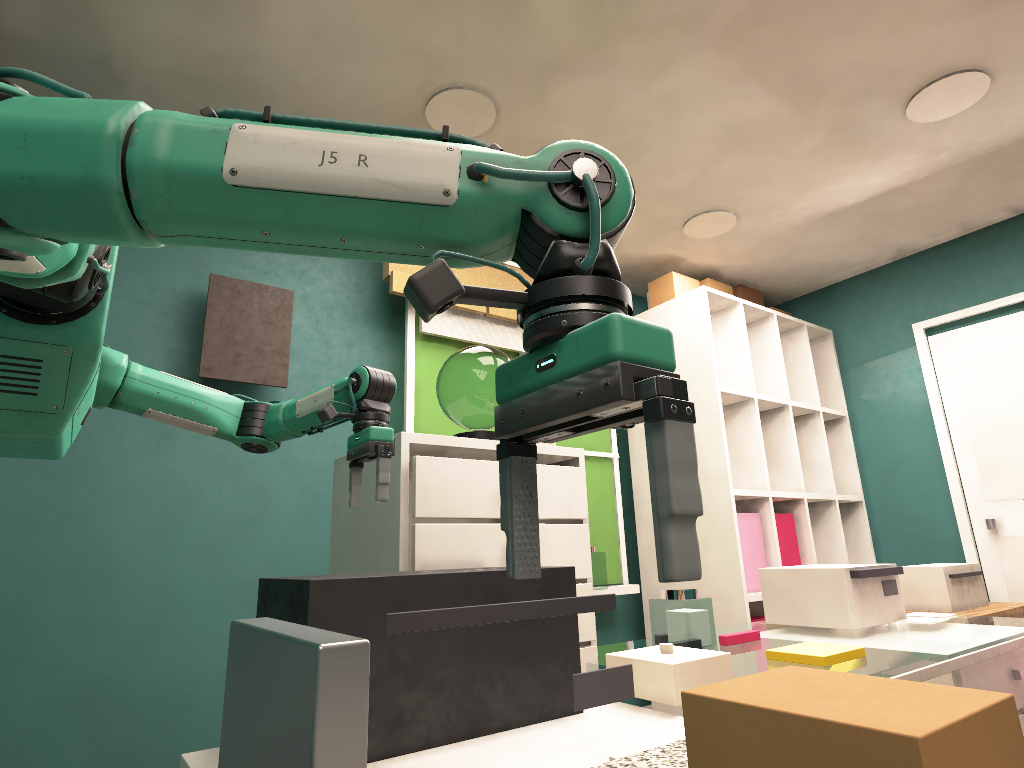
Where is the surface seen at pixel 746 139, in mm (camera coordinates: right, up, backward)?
(1168, 1218, -3011)

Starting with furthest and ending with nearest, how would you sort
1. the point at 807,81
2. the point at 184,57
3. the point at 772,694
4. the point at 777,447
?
1. the point at 777,447
2. the point at 807,81
3. the point at 184,57
4. the point at 772,694

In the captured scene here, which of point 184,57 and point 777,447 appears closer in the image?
point 184,57

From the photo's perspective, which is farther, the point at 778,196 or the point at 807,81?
the point at 778,196

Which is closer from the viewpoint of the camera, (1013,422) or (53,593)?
(53,593)

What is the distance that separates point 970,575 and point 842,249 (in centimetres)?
217.8

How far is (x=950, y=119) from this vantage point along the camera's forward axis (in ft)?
9.58

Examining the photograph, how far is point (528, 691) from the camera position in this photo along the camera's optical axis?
122.3cm

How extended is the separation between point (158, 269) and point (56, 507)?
1105mm

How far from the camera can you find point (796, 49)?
97.46 inches

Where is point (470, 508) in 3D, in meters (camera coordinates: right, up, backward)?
(-0.114, -0.343, -1.665)

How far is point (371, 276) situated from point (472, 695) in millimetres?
2675

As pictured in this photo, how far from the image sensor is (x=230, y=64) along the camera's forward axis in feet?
8.04

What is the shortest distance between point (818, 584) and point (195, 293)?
9.805 ft

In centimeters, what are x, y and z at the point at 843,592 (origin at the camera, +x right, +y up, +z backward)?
(124.8, -78.5, -227.5)

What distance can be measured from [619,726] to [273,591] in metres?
0.73

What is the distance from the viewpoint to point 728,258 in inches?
166.99

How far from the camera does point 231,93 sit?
2600 mm

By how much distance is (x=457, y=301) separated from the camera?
33.6cm

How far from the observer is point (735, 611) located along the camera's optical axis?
10.768 ft

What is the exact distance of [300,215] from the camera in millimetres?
342

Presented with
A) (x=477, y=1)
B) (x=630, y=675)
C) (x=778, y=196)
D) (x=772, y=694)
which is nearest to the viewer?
(x=772, y=694)

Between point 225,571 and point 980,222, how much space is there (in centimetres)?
480.8
